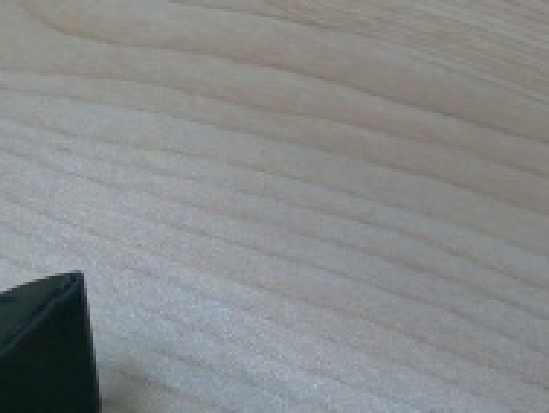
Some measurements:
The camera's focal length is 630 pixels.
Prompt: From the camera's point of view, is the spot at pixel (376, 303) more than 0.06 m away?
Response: Yep.

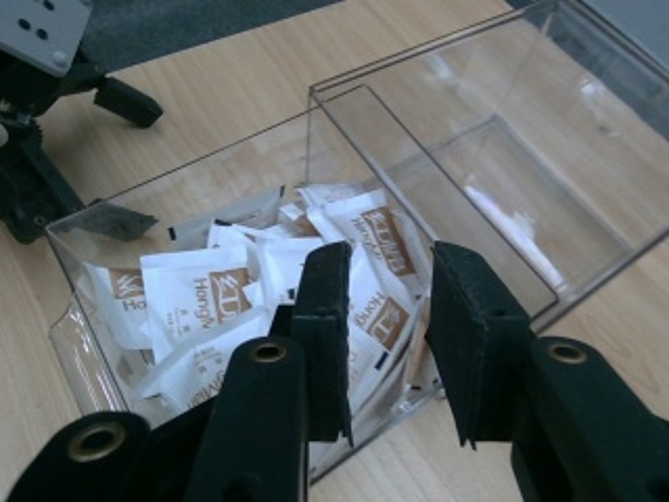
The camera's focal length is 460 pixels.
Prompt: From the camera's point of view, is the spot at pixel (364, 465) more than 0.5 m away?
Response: Nope.

